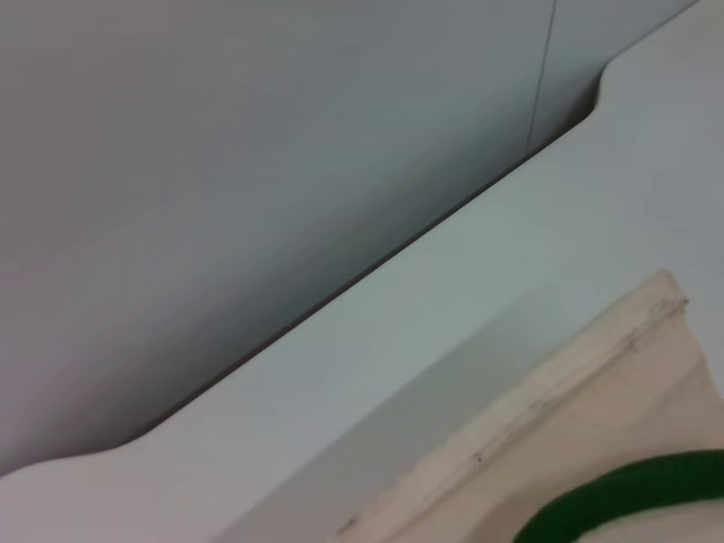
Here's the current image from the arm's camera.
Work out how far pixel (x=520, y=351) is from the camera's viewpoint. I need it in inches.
12.3
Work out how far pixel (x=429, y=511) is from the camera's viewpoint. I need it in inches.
8.2
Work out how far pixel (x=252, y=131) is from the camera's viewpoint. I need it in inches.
10.5
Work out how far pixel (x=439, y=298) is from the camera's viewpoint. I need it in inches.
13.1
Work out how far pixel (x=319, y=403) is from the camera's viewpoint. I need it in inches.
11.9
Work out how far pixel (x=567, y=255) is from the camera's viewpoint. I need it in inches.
13.5
